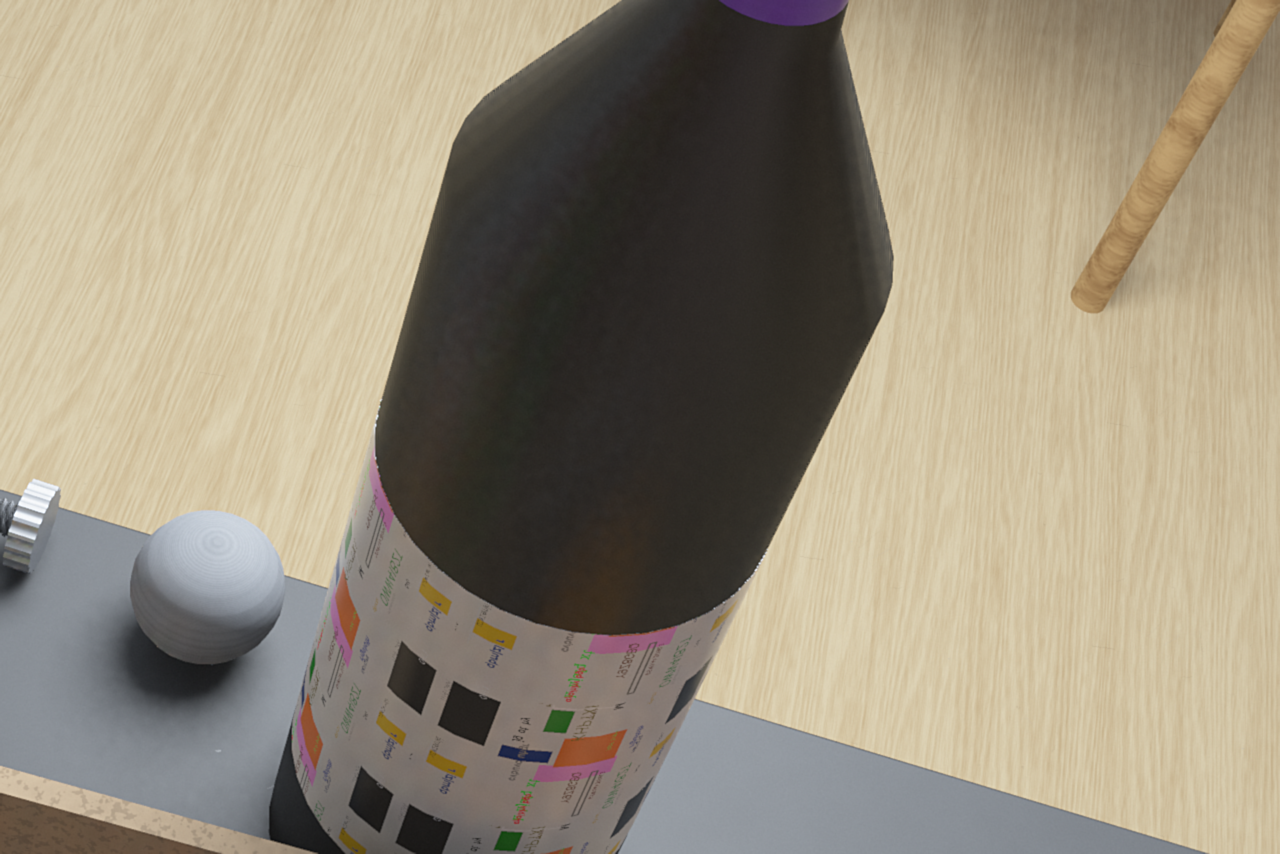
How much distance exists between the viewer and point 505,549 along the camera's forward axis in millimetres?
500

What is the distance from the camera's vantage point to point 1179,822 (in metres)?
1.62

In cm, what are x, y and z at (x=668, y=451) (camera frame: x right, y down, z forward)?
(0.5, 0.5, 47.0)

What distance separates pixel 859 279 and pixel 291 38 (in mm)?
1448

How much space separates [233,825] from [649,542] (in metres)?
0.20

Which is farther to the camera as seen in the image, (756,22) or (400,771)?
(400,771)

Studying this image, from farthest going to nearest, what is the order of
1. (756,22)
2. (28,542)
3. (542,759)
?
(28,542) → (542,759) → (756,22)

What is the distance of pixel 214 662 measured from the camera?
65.7 centimetres

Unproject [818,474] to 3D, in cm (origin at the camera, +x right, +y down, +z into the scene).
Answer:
(12.1, 3.2, 172.6)

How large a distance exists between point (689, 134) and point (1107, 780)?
1250 millimetres

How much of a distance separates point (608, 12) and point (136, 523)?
1147 mm

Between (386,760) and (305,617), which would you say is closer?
(386,760)

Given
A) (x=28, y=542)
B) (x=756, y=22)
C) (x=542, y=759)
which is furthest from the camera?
(x=28, y=542)

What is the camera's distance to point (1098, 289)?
187.6cm

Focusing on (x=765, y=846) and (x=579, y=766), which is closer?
(x=579, y=766)

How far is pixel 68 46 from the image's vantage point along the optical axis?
1.80 m

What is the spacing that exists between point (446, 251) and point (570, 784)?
14.3 centimetres

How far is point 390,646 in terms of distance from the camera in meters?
0.54

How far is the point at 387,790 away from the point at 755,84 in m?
0.21

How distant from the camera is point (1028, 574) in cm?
171.7

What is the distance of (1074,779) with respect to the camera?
5.308 ft

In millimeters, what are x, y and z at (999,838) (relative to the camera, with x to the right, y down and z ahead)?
(99, 113, 701)

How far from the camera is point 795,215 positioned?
17.71 inches
